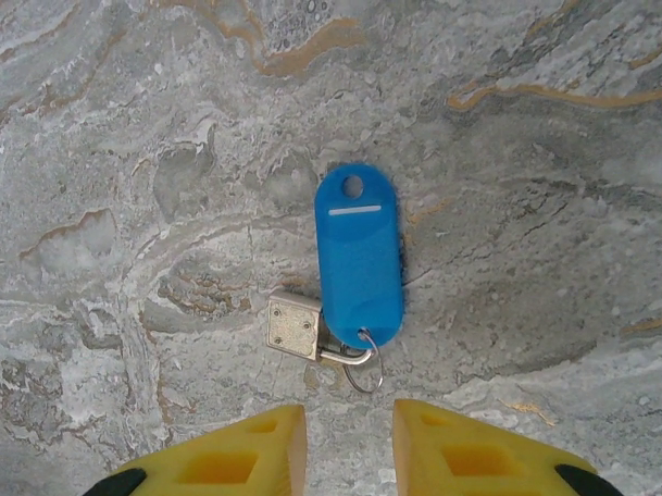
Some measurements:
How should I move — left/right, up/down — so the gripper aims at the blue tag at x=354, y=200?
(A) right 2 millimetres and down 40 millimetres
(B) right 2 millimetres and up 40 millimetres
B
What's the forward offset of the blue tag from the fingertips along the tool axis?
(A) 141 millimetres
(B) 33 millimetres
(C) 53 millimetres
(D) 87 millimetres
B
